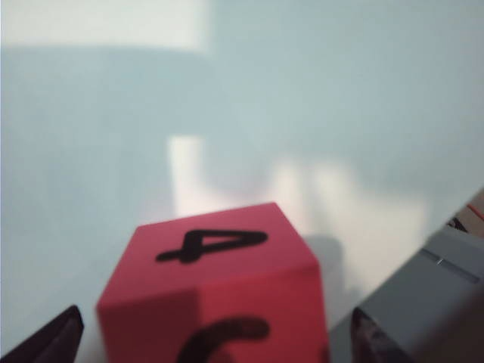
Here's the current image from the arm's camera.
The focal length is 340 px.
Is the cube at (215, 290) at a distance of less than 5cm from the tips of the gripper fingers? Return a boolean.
true
